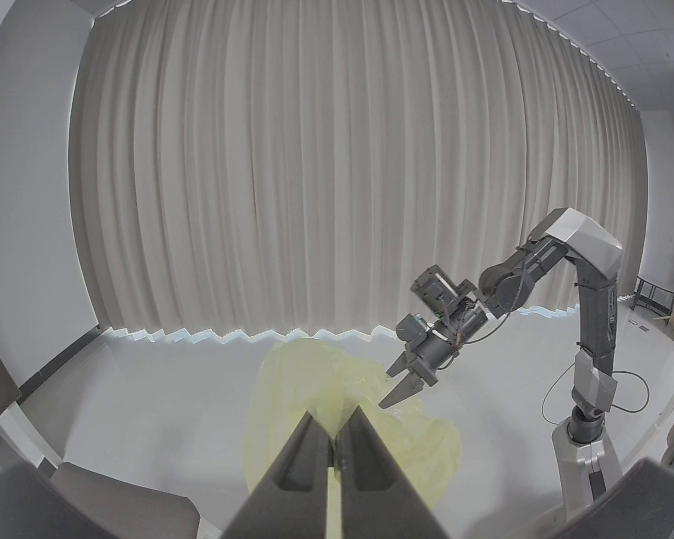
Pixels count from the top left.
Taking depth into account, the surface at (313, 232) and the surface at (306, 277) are 27.3 cm apart.
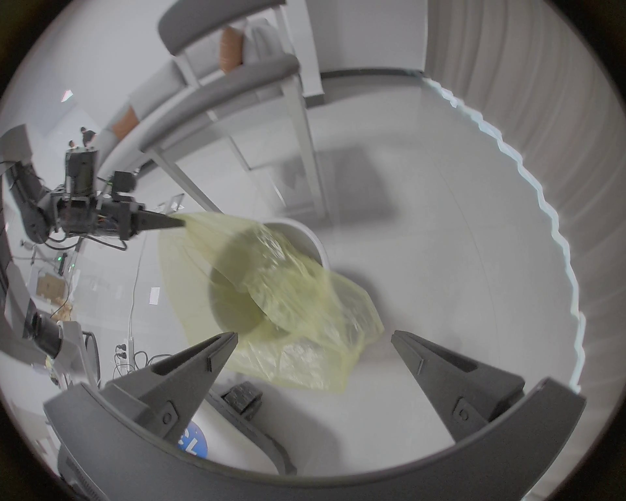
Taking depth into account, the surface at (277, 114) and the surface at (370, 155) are 54.4 cm apart.
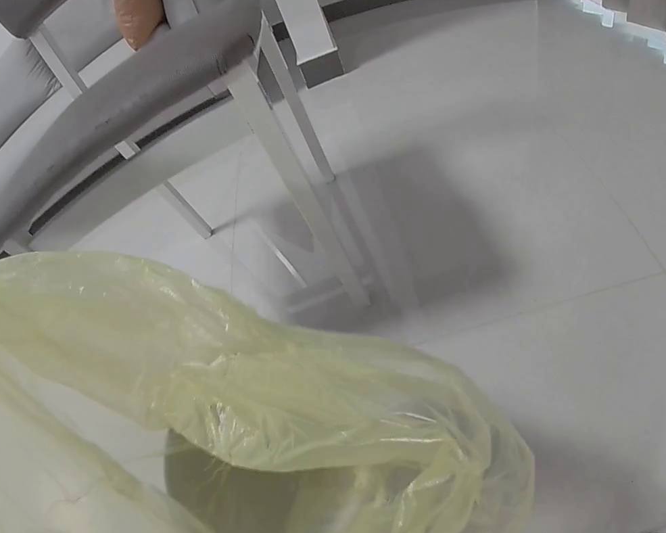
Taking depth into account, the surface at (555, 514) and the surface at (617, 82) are 112.7 cm apart.
